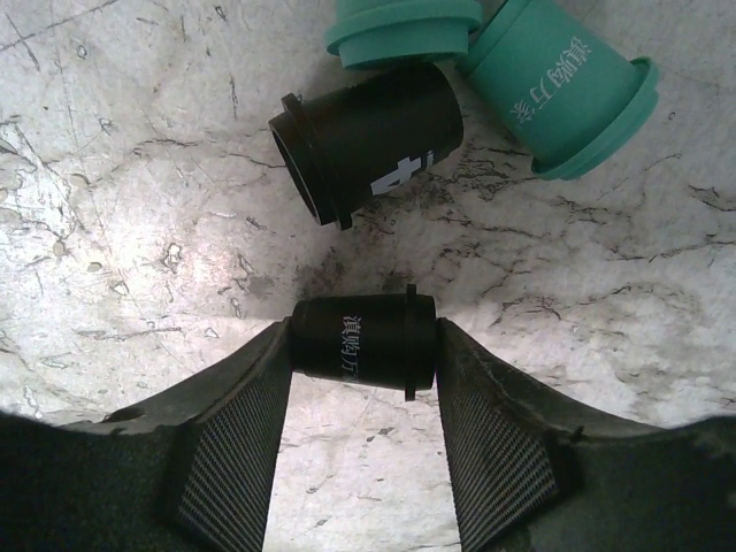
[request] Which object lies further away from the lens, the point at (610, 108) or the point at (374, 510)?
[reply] point at (374, 510)
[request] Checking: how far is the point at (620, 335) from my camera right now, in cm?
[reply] 18
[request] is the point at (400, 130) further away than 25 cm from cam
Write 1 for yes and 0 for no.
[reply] 0
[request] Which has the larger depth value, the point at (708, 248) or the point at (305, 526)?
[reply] point at (305, 526)
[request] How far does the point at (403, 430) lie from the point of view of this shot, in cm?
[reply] 19
